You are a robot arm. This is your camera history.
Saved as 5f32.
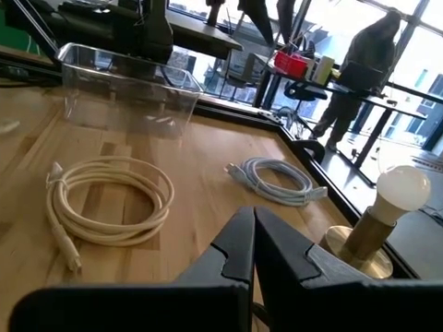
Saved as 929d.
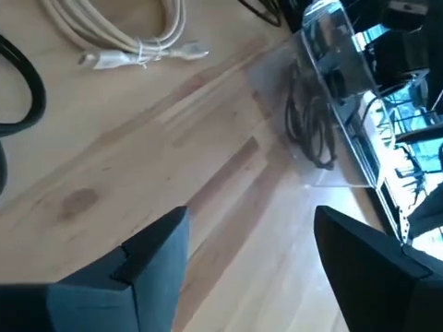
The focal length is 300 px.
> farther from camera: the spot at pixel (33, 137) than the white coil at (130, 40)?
No
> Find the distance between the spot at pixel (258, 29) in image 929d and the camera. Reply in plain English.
Around 1.5 ft.
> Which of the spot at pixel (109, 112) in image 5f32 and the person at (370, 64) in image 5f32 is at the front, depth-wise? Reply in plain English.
Looks like the spot at pixel (109, 112) in image 5f32.
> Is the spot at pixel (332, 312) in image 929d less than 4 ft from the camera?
Yes
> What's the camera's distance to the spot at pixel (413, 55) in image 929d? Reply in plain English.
Estimated at 1.4 ft.
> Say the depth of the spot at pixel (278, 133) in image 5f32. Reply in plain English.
The depth is 2.6 ft.
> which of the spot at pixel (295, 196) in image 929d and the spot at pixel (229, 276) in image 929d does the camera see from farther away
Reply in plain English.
The more distant is the spot at pixel (295, 196) in image 929d.
